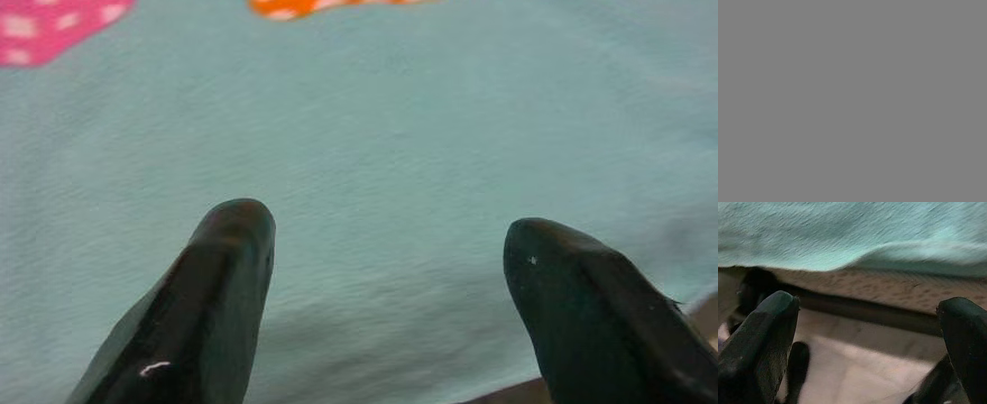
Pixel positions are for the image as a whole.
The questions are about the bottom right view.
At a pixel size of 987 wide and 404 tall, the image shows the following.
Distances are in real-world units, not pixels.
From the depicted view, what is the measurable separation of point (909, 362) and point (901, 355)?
0.082 ft

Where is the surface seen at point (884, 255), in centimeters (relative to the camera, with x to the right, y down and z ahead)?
(2.2, -3.2, 14.3)

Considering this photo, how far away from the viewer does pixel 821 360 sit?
22.74 inches

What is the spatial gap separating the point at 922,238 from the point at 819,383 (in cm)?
52.5

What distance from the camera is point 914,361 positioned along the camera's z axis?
0.518 metres

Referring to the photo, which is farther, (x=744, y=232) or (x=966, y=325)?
(x=744, y=232)

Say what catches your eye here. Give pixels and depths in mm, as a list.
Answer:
- hanging hem (857,228): 142 mm

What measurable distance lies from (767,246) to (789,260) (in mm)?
24

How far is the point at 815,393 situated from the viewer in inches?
22.30

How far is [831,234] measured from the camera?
152 mm

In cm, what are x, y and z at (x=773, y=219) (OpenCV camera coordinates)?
(-6.3, -6.6, 16.4)

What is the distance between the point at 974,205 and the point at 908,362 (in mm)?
465

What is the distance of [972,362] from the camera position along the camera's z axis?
0.074m

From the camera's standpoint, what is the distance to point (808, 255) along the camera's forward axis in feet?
0.570

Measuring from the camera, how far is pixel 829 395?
55.6 centimetres

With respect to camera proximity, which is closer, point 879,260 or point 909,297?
point 879,260

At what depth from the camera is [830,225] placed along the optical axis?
5.84 inches
